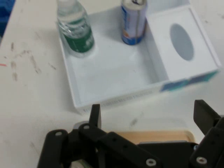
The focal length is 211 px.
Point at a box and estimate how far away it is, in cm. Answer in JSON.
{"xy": [115, 75], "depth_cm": 50.1}
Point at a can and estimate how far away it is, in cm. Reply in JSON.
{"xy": [134, 21], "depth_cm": 43.1}
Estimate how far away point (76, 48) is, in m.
0.469
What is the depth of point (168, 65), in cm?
42.6
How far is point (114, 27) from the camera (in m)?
0.538
